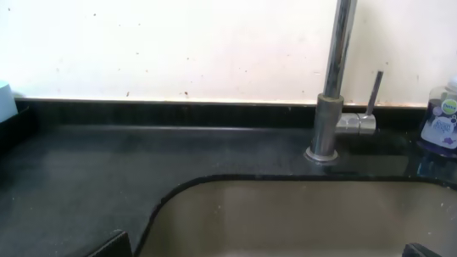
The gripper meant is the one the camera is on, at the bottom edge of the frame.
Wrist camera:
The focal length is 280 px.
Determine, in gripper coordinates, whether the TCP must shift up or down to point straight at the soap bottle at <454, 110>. Move the gripper down.
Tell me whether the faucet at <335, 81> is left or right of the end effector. Easy: right.
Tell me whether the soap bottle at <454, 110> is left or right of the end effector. Easy: right.
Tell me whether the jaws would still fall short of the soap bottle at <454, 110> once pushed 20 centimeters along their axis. yes
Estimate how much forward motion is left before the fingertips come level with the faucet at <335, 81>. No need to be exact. Estimated 30 centimeters.
